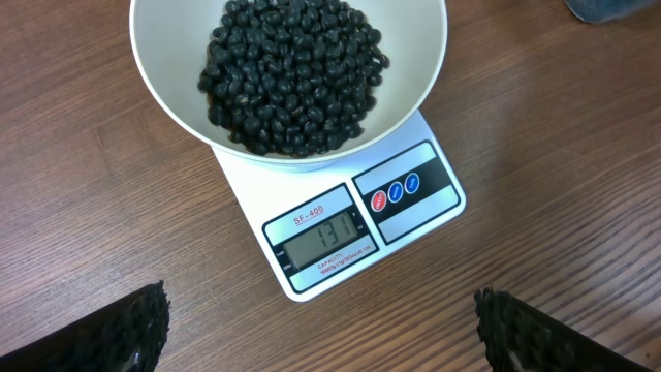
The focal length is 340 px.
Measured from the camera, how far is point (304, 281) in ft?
0.776

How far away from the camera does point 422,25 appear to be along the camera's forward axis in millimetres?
201

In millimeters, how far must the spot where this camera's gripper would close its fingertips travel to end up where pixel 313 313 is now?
166

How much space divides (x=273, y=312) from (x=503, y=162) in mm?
222

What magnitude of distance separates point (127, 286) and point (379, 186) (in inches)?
7.84

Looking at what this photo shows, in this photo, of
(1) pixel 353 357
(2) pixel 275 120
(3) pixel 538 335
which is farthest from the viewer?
(1) pixel 353 357

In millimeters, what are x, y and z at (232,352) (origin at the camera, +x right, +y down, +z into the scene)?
(-72, 120, 241)

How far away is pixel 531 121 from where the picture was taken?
28.9 centimetres

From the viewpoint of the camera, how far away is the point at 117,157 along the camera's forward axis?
0.854 ft

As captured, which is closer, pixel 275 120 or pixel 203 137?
pixel 203 137

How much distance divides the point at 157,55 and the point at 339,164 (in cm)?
13.2

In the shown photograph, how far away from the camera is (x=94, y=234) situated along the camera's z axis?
0.249 metres

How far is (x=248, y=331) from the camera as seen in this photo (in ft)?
0.800

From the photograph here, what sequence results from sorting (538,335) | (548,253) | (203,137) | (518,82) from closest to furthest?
(538,335), (203,137), (548,253), (518,82)

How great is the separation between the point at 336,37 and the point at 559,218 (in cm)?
23.0

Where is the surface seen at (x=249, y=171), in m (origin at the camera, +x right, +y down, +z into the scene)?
(-0.060, -0.011, 0.242)

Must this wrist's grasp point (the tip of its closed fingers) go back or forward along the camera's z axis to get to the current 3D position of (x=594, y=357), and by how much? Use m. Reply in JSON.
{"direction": "back", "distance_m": 0.034}

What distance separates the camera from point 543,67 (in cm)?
30.0

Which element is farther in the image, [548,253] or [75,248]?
[548,253]

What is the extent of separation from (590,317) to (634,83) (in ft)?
0.704

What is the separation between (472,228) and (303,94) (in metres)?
0.169

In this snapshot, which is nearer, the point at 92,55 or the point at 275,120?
the point at 275,120

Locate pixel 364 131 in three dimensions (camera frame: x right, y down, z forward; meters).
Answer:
(0.021, -0.037, 0.225)

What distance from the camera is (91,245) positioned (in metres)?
0.247

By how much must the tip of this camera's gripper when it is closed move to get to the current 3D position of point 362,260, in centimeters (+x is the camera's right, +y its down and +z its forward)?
(2.3, 2.0, 14.8)

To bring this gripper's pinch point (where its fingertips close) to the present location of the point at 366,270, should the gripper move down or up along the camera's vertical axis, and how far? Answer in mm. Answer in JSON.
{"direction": "down", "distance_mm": 30}

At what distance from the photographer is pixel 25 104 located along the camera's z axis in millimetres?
263
